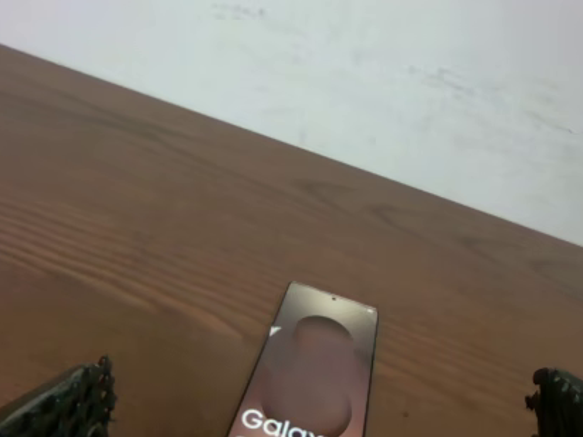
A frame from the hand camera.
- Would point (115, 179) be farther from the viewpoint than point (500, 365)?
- Yes
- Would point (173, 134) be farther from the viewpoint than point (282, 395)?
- Yes
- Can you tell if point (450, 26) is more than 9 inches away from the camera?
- Yes
